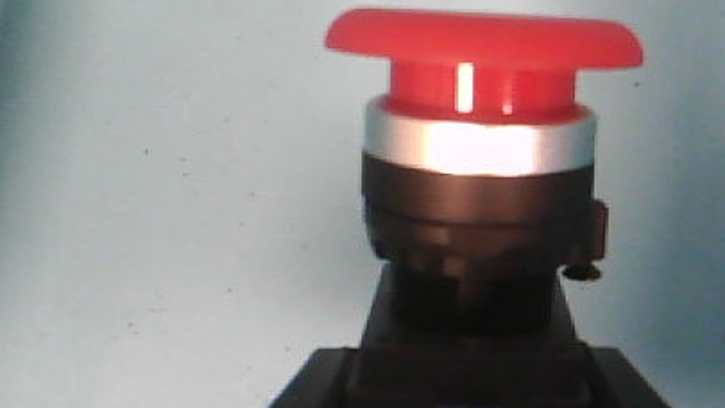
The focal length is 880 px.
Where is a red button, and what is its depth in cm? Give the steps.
Pixel: (462, 67)
Opposite edges: (480, 121), (485, 15)
Apparent size = √((485 - 480)² + (121 - 15)²) = 106 px
True size ≈ 1.1 cm
Distance = focal length × true size / apparent size = 880 × 1.1 / 106 = 9.1 cm
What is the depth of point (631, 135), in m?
0.214
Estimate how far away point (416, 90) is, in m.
0.100
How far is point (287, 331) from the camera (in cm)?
20.9
